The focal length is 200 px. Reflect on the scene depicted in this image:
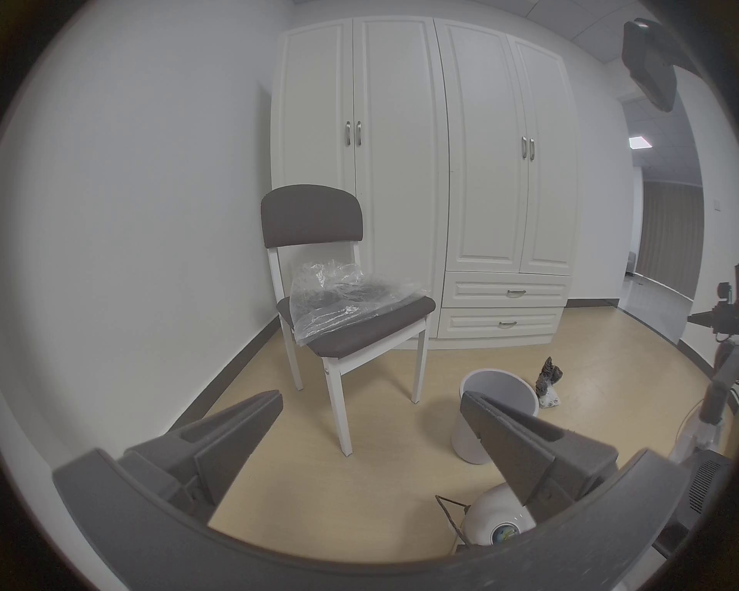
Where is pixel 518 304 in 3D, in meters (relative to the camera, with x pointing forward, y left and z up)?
(0.900, -0.782, -0.042)

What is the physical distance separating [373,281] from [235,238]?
30.12 inches

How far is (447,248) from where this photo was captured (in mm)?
843

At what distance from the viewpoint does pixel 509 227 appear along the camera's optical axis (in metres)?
0.777

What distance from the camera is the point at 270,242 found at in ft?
1.875

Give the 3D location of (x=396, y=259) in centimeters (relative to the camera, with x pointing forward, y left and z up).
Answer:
(88.3, -12.0, 16.6)

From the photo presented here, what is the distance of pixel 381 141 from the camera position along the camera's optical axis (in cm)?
70.0

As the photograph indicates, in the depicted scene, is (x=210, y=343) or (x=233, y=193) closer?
(x=210, y=343)

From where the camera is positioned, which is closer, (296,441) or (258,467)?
(258,467)

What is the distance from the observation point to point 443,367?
91.5 centimetres

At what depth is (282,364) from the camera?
0.954 metres

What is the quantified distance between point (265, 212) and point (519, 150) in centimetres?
108.1

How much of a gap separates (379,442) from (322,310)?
49.7 cm

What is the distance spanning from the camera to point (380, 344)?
476 millimetres

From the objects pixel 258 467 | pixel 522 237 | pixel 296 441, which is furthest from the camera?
pixel 522 237

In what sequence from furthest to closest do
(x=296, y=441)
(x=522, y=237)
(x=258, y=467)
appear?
(x=522, y=237) > (x=296, y=441) > (x=258, y=467)

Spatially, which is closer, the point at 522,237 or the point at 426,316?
the point at 426,316

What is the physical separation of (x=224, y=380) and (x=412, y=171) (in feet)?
4.092

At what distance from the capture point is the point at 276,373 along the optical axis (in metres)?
0.888

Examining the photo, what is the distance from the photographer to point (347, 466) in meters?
0.492

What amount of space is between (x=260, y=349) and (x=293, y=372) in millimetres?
453

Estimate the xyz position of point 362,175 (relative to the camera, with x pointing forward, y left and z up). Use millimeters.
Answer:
(759, 30, 511)

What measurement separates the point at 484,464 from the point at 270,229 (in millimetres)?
991
